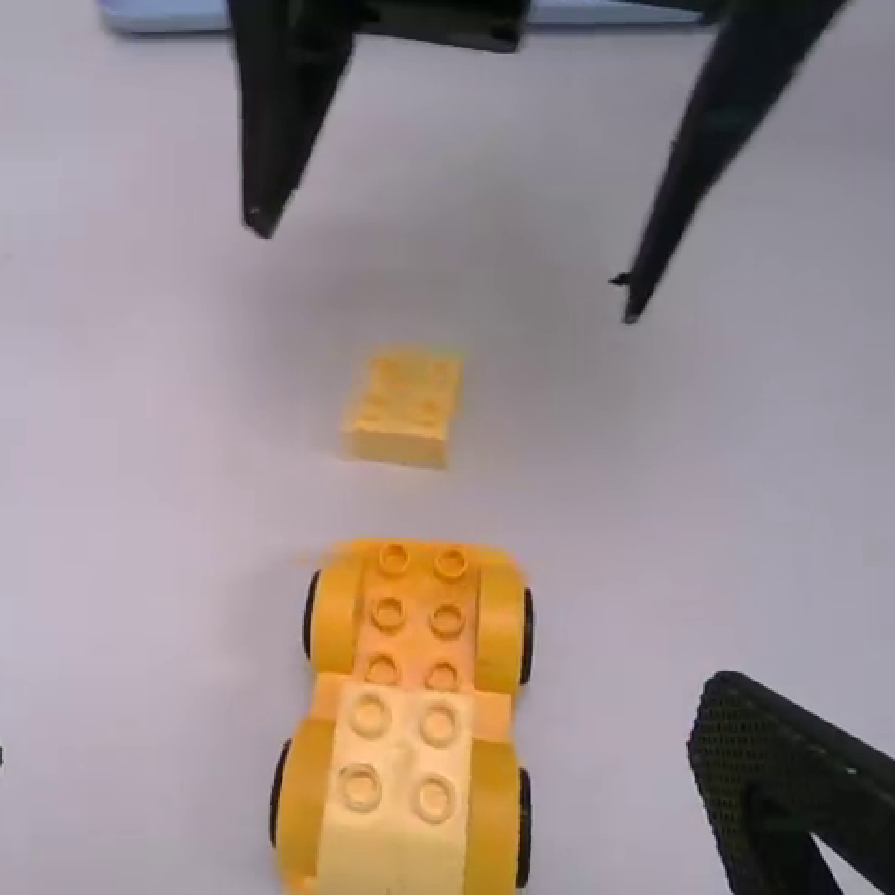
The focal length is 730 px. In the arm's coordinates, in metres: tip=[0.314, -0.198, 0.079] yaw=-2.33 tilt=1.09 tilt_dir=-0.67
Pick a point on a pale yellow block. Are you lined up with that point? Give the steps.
Pale yellow block: pixel (396, 806)
Where the gripper would land if it went straight down: (405, 822)
Gap right in the picture ≈ -0.002 m
Gap up in the picture ≈ 0.004 m
Picture right, in the arm's axes = (cos(yaw), sin(yaw)) = (cos(-2.33), sin(-2.33)) = (-0.688, -0.725)
Picture up, in the arm's axes = (-sin(yaw), cos(yaw)) = (0.725, -0.688)
Move = gap right * picture right + gap up * picture up = -0.002 * (-0.688, -0.725) + 0.004 * (0.725, -0.688) = (0.004, -0.001) m
Target = tip + move = (0.314, -0.198) + (0.004, -0.001) = (0.318, -0.199) m
Length of the move = sqrt(0.004^2 + (-0.001)^2) = 0.004 m
Lined up (within 0.02 m)? 0.004 < 0.02, so yes
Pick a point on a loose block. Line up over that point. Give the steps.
Loose block: pixel (403, 405)
Where the gripper would land if it went straight down: (405, 822)
Gap right in the picture ≈ 0.005 m
Gap up in the picture ≈ 0.133 m
Picture right, in the arm's axes = (cos(yaw), sin(yaw)) = (cos(-2.33), sin(-2.33)) = (-0.688, -0.725)
Picture up, in the arm's axes = (-sin(yaw), cos(yaw)) = (0.725, -0.688)
Move = gap right * picture right + gap up * picture up = 0.005 * (-0.688, -0.725) + 0.133 * (0.725, -0.688) = (0.093, -0.095) m
Target = tip + move = (0.314, -0.198) + (0.093, -0.095) = (0.407, -0.293) m
Length of the move = sqrt(0.093^2 + (-0.095)^2) = 0.133 m
Already lined up (within 0.02 m)? 0.133 >= 0.02, so no
